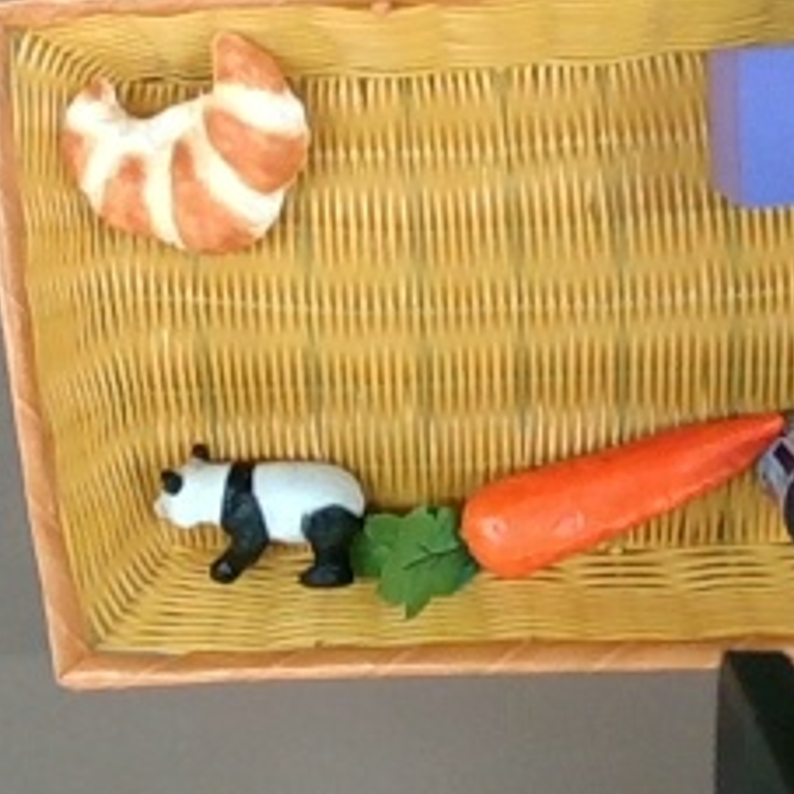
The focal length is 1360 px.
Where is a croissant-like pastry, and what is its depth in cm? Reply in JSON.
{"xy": [194, 176], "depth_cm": 54.7}
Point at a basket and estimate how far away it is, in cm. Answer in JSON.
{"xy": [505, 281], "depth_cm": 59.1}
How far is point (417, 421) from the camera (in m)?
0.60
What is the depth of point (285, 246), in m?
0.59
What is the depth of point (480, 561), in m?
0.57
